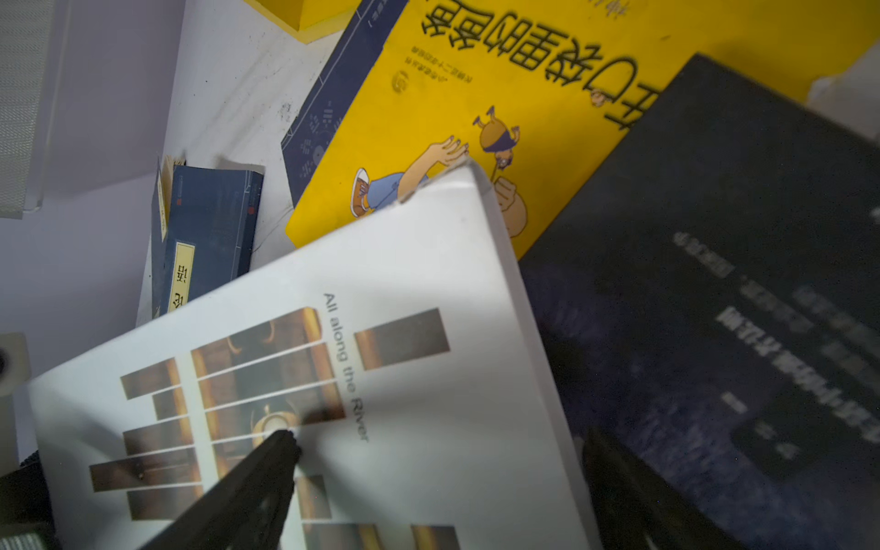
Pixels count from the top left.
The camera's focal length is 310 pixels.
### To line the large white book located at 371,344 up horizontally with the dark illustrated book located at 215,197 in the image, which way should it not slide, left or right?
right

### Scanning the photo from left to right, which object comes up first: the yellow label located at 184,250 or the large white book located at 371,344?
the yellow label

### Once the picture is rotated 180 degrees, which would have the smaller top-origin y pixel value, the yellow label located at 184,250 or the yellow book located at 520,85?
the yellow label

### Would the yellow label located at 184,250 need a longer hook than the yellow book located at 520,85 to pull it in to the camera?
yes

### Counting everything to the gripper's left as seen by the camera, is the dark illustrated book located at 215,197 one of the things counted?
yes

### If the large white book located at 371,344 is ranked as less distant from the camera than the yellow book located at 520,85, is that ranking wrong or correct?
correct

